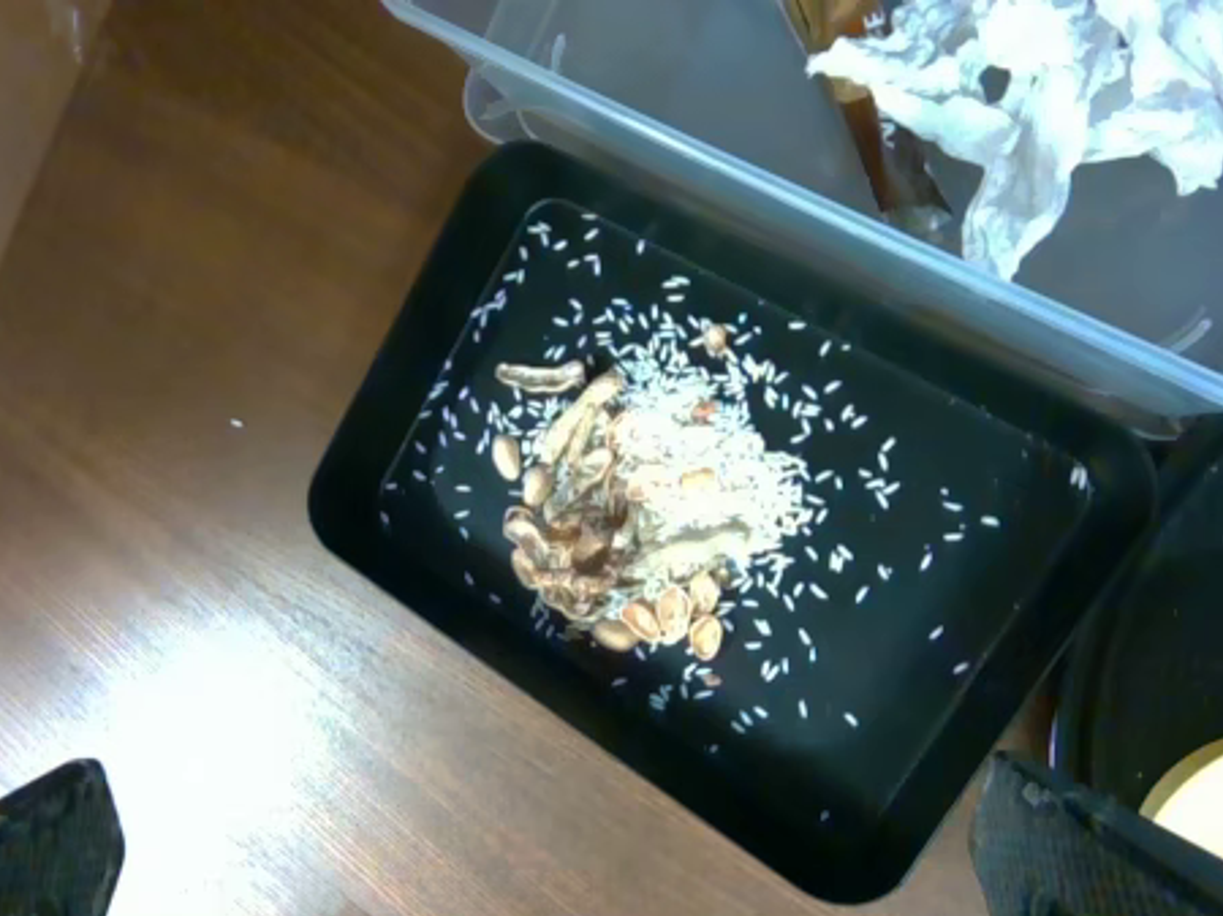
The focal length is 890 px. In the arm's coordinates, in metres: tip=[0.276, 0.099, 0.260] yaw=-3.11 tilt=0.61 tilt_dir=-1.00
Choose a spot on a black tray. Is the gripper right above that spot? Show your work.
Black tray: at (827, 786)
Going straight down, the gripper lands at: (780, 615)
Offset right in the picture ≈ 0.017 m
Offset up in the picture ≈ -0.066 m
Picture right, in the arm's axes = (cos(yaw), sin(yaw)) = (cos(-3.11), sin(-3.11)) = (-1.000, -0.032)
Picture up, in the arm's axes = (-sin(yaw), cos(yaw)) = (0.032, -1.000)
Move = offset right × picture right + offset up × picture up = 0.017 × (-1.000, -0.032) + (-0.066) × (0.032, -1.000) = (-0.019, 0.065) m
Goal = tip + move = (0.276, 0.099) + (-0.019, 0.065) = (0.257, 0.164) m
Length of the move = √((-0.019)² + 0.065²) = 0.068 m
Lined up (within 0.02 m)? 0.068 ≥ 0.02, so no
